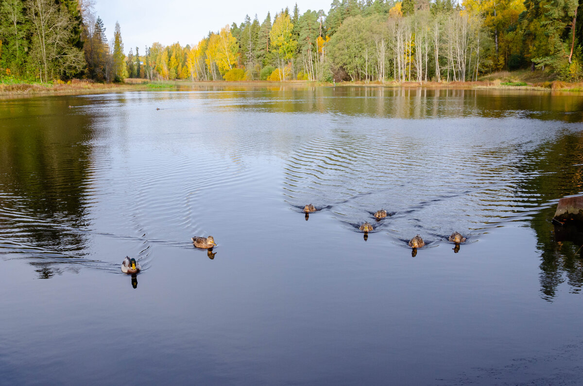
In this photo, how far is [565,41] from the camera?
58188 mm

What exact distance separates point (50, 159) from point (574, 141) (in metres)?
25.3

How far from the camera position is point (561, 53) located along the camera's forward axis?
5669cm

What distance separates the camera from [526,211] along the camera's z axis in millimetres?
12172

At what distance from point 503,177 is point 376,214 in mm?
6907

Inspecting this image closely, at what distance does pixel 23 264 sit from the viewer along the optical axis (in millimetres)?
9000

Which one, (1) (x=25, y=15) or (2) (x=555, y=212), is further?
(1) (x=25, y=15)

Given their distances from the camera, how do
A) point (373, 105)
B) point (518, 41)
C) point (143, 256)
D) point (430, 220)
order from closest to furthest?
1. point (143, 256)
2. point (430, 220)
3. point (373, 105)
4. point (518, 41)

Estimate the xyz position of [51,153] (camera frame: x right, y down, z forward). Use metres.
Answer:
(-11.00, -1.80, 19.86)

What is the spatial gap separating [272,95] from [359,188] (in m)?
54.8

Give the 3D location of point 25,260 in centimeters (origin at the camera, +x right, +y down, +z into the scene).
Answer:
(-564, 143, 918)

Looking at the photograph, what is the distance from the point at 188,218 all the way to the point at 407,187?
23.1ft

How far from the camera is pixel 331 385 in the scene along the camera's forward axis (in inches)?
221

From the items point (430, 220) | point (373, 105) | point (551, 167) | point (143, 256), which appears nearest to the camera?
point (143, 256)

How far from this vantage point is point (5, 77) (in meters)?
61.8

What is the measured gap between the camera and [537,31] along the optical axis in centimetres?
6869

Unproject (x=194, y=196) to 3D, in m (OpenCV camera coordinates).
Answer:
(-3.03, 0.12, 13.55)

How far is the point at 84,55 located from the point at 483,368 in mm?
82763

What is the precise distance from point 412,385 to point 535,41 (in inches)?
3053

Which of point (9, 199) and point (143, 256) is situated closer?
point (143, 256)

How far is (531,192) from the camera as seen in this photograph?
13953mm

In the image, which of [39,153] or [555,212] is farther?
[39,153]

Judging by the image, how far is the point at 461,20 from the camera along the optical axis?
251 feet
